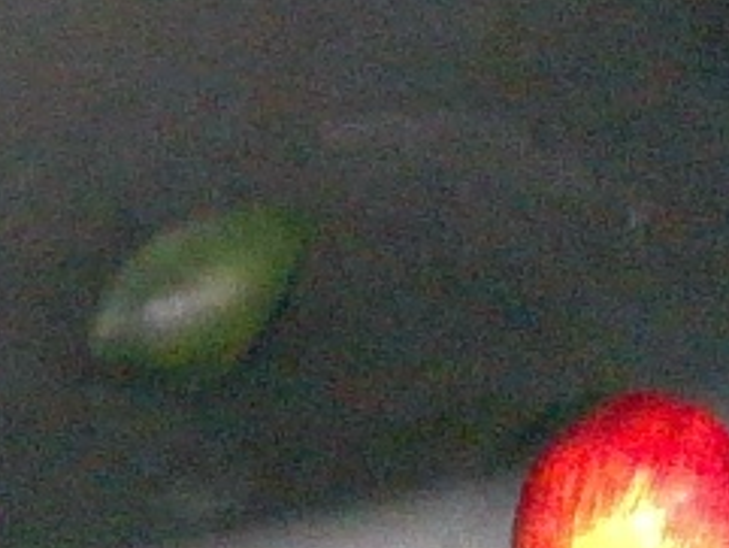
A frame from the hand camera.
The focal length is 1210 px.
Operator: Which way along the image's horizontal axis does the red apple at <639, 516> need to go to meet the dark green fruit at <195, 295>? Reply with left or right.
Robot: left
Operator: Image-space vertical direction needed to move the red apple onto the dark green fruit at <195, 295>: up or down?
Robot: up
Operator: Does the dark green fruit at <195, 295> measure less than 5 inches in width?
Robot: yes
